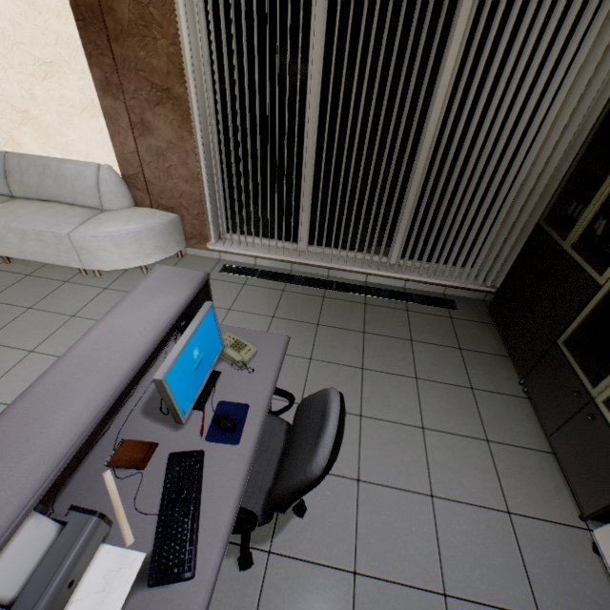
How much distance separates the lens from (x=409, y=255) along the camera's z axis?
3920mm

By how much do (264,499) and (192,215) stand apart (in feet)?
11.2

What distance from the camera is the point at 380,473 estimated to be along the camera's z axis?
7.11ft

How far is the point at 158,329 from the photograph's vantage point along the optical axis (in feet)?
4.76

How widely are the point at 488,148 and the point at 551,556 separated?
10.2 feet

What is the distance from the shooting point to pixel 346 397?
8.63 feet

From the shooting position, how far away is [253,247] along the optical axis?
387 centimetres

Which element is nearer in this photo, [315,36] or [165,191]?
[315,36]

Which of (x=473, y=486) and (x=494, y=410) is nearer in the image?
(x=473, y=486)

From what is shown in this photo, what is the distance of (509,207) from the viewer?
3.04m

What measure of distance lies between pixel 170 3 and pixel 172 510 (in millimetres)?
3787

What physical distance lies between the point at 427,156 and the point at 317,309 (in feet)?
6.21

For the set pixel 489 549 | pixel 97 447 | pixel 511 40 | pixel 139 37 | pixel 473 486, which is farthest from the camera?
pixel 139 37

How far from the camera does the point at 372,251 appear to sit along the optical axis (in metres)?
3.64

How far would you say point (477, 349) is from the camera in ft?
10.5

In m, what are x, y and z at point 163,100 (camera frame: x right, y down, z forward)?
(-1.45, -2.10, 3.13)

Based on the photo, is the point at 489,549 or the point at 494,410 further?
the point at 494,410

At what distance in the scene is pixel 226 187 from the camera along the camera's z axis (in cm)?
350

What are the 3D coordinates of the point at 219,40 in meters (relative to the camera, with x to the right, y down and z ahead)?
(-0.81, -2.52, 2.90)

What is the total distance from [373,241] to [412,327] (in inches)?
47.7

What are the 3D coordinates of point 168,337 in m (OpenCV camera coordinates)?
(-0.87, 0.21, 1.95)

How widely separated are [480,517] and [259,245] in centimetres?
351

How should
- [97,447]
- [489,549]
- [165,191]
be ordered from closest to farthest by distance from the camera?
1. [97,447]
2. [489,549]
3. [165,191]
